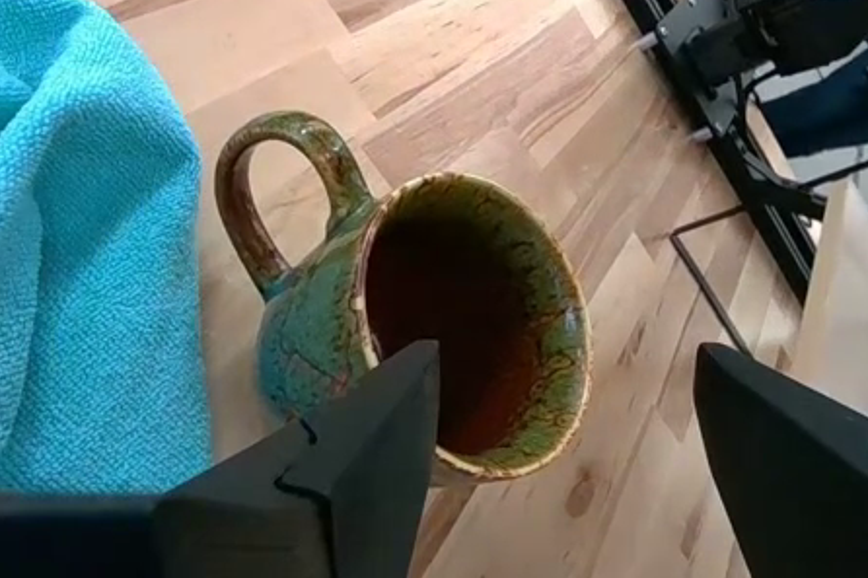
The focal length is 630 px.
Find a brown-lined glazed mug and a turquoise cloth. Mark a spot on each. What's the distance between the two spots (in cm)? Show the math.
Brown-lined glazed mug: pixel (442, 325), depth ≈ 27.3 cm
Turquoise cloth: pixel (12, 222), depth ≈ 18.8 cm
Gap across the image ≈ 12.6 cm
Depth gap = 27.3 - 18.8 = 8.5 cm
Straight-line distance = √(gap across the image² + depth gap²) = √(12.6² + 8.5²) = 15.2 cm
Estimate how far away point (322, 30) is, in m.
0.337
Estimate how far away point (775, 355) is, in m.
0.632
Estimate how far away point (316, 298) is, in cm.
19.6
